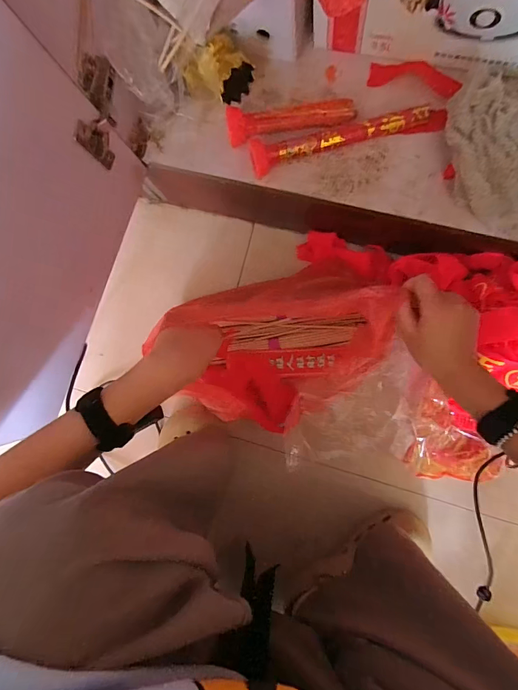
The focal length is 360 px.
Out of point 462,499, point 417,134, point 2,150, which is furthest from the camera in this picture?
point 462,499

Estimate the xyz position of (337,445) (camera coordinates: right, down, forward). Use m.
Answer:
(0.111, 0.142, 0.502)

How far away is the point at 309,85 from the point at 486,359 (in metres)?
0.40

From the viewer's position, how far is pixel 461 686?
0.766ft

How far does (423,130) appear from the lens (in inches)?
16.12

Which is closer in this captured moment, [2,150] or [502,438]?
[2,150]

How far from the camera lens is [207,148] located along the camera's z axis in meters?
0.45

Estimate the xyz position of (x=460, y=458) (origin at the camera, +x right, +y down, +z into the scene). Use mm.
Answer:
(297, 167, 524)

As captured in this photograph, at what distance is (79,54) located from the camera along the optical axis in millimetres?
340

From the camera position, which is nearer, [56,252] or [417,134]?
[56,252]

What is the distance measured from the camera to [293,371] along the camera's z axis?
0.53 meters

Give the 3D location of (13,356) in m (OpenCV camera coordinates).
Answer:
(-0.252, 0.012, 0.365)

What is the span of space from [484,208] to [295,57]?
0.28 metres

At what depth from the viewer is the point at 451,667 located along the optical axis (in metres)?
0.25

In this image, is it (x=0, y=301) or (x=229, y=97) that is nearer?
(x=0, y=301)

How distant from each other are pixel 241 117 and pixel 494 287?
0.36 m

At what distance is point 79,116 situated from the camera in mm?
341

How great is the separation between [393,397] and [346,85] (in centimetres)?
39.7

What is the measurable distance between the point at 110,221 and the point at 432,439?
1.704 ft

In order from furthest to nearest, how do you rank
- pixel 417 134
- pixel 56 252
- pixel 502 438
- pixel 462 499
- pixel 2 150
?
pixel 462 499, pixel 417 134, pixel 56 252, pixel 502 438, pixel 2 150

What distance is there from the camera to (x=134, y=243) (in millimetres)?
578

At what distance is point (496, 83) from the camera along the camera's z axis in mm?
346

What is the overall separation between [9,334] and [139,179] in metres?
0.24
